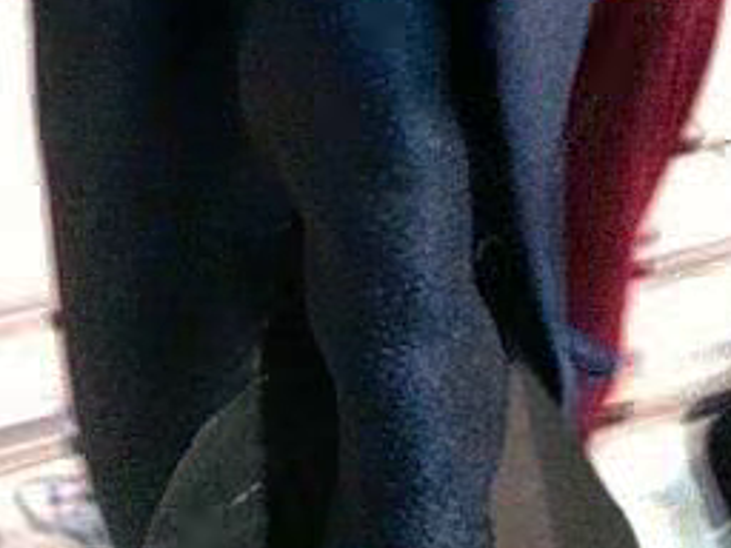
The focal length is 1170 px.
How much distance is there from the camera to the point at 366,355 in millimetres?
65

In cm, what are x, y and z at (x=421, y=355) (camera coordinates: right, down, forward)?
(0.3, 0.4, 6.4)

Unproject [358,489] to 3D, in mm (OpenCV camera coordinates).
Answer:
(-1, 12, 65)

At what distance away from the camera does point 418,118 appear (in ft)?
0.21

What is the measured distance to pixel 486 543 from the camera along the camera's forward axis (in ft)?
0.22

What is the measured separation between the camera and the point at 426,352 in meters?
0.07

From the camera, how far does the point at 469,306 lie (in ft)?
0.22

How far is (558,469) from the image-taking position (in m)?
0.08

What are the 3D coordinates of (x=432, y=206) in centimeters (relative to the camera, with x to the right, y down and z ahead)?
(0.4, -0.4, 6.5)

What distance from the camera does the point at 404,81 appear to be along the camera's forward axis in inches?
2.53

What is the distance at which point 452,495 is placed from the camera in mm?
65

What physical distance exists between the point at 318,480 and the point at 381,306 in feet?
0.04

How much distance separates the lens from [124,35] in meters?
0.10
